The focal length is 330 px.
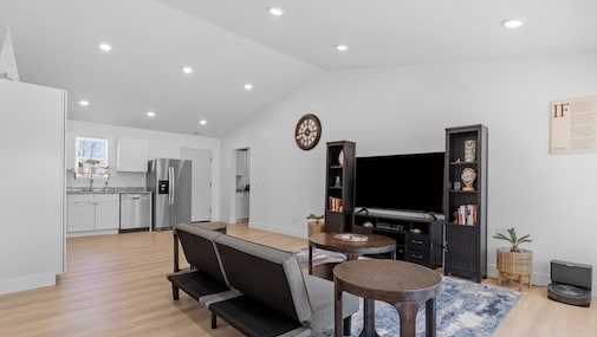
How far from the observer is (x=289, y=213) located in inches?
262

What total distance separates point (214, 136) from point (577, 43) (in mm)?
7367

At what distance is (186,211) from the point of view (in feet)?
25.2

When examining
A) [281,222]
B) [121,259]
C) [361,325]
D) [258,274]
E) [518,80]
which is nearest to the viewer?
[258,274]

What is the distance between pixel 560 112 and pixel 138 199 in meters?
7.35

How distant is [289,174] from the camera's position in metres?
6.69

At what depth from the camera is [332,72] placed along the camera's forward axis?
5969 millimetres

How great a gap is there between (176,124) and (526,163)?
22.0ft

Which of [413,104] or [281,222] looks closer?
[413,104]

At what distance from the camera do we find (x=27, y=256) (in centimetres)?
341

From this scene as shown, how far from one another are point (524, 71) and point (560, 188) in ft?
4.58

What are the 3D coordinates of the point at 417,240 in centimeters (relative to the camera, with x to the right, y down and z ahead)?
(155, 94, 426)

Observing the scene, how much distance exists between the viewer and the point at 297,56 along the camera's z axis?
4.86 metres

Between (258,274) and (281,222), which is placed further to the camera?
(281,222)

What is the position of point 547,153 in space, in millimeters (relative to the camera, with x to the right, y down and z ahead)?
(2788, -168, 3695)

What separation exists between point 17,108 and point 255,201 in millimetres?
4703

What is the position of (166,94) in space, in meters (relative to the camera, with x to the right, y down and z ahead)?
(-2.42, -1.35, 6.14)

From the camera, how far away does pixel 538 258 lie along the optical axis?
3696 mm

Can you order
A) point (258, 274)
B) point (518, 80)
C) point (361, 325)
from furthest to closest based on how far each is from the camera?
point (518, 80) > point (361, 325) > point (258, 274)

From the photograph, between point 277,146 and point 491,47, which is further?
point 277,146

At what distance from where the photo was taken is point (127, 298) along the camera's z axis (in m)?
3.15

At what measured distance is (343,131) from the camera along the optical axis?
580cm

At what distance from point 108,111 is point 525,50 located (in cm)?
683
